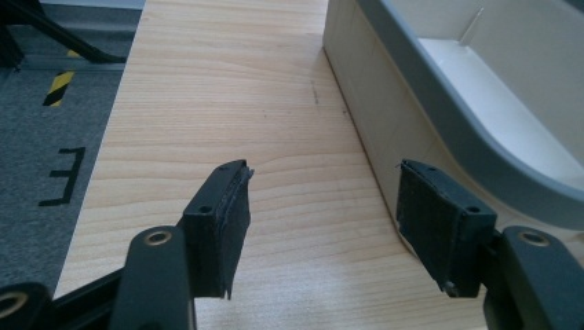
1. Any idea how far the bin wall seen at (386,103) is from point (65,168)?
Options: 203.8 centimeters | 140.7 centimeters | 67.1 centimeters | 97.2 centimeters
97.2 centimeters
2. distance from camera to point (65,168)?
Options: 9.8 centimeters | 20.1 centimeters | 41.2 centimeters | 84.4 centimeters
84.4 centimeters
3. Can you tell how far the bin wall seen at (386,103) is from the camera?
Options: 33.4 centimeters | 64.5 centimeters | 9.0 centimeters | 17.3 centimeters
17.3 centimeters
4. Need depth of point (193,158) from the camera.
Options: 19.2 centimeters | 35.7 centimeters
19.2 centimeters
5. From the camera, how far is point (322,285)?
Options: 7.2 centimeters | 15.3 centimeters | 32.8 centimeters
15.3 centimeters
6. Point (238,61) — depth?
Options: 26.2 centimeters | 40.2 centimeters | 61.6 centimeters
26.2 centimeters
